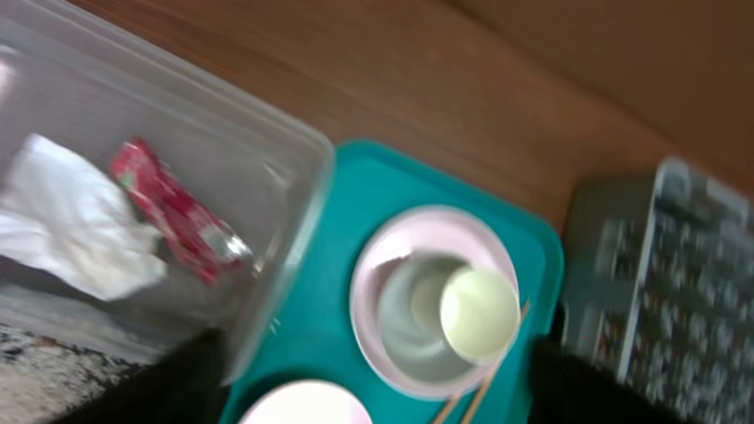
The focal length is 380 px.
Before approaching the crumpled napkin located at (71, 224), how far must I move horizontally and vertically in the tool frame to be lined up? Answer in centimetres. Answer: 22.8 centimetres left, 5.9 centimetres down
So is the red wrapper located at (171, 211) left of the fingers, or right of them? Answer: left
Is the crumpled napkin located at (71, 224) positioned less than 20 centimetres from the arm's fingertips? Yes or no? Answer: no
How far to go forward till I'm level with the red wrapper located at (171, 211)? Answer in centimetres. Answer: 21.0 centimetres
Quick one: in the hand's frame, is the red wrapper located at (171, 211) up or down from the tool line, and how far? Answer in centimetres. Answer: 6.4 centimetres down
